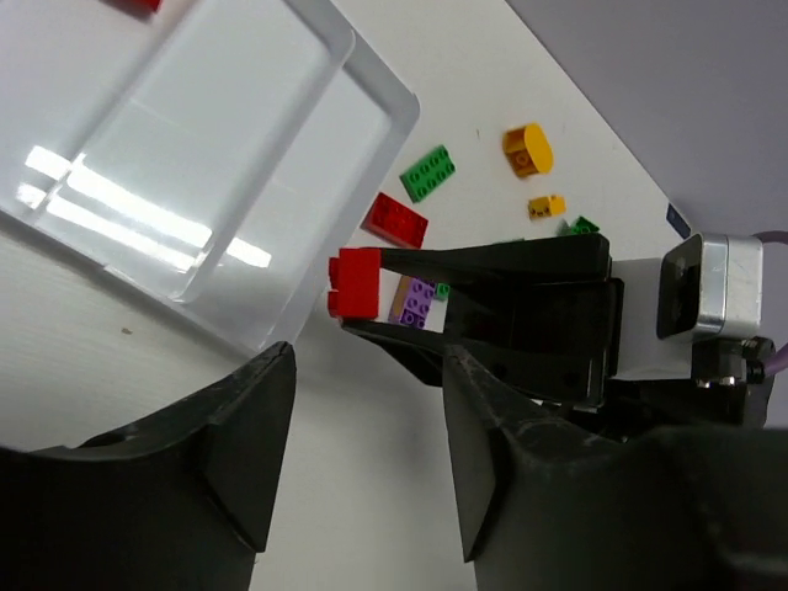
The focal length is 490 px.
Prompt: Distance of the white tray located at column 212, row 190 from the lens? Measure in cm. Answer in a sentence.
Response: The white tray located at column 212, row 190 is at a depth of 36.4 centimeters.

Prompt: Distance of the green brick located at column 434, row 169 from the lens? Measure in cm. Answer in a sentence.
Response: The green brick located at column 434, row 169 is at a depth of 48.9 centimeters.

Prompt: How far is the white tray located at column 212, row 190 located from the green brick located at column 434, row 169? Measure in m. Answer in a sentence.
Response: Taking depth into account, the white tray located at column 212, row 190 and the green brick located at column 434, row 169 are 0.225 meters apart.

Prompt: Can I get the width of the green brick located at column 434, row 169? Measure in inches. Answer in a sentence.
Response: For the green brick located at column 434, row 169, the width is 1.2 inches.

